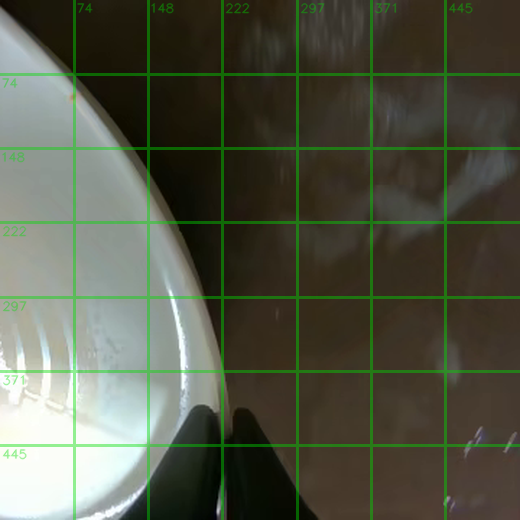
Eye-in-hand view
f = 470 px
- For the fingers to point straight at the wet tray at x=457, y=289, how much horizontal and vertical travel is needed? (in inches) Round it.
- 2 inches to the right; 1 inch up
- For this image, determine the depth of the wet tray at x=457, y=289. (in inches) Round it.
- 3 inches
